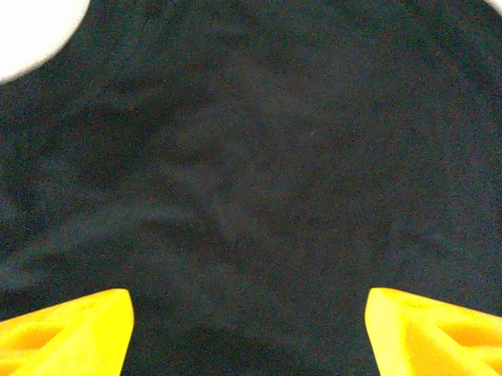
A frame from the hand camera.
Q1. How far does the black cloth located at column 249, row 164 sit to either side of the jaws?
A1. right: 0.2 centimetres

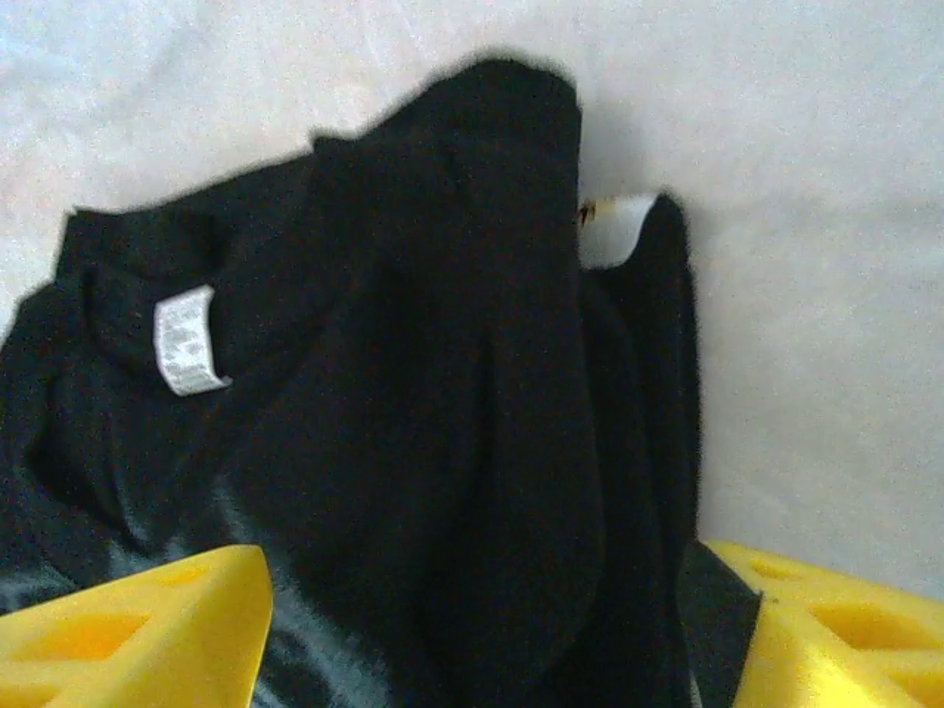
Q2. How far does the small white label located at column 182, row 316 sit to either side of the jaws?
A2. left: 7.9 centimetres

